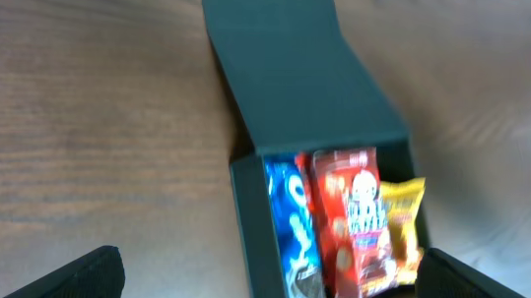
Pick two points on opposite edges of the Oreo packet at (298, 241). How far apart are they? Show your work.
True size ≈ 3.2 cm
Opposite edges: (279, 245), (314, 238)
Apparent size = √((314 − 279)² + (245 − 238)²) = 36 px
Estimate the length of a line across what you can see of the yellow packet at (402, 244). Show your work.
True size ≈ 10.7 cm
Opposite edges: (402, 183), (402, 284)
Apparent size = 284 − 183 = 101 px
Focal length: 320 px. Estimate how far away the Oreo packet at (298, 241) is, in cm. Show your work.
Depth = focal length × true size / apparent size = 320 × 3.2 / 36 = 28.4 cm
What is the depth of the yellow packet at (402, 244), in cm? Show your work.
Depth = focal length × true size / apparent size = 320 × 10.7 / 101 = 33.9 cm
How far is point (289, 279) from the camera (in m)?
0.279
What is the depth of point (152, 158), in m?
0.323
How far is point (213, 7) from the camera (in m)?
0.380
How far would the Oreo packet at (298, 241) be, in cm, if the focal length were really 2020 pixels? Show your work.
Depth = focal length × true size / apparent size = 2020 × 3.2 / 36 = 179.6 cm
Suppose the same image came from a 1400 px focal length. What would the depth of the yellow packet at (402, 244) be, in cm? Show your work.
Depth = focal length × true size / apparent size = 1400 × 10.7 / 101 = 148.3 cm
